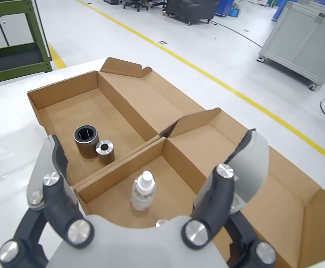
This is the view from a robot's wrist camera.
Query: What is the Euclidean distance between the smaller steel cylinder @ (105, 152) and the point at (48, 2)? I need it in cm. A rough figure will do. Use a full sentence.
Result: The distance from the smaller steel cylinder @ (105, 152) to the point at (48, 2) is 453 cm.
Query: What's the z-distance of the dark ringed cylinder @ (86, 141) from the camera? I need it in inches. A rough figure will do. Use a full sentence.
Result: From where the picture was taken, the dark ringed cylinder @ (86, 141) is about 12 in away.
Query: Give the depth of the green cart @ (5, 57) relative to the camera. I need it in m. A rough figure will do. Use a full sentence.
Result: In camera coordinates, the green cart @ (5, 57) has a depth of 0.83 m.
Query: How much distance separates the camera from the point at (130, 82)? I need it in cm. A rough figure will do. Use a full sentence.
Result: The z-distance from the camera to the point at (130, 82) is 52 cm.
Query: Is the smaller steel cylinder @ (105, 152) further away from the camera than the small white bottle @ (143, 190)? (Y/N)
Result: Y.
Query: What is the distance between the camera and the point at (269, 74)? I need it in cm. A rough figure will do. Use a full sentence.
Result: The point at (269, 74) appears at a camera distance of 199 cm.
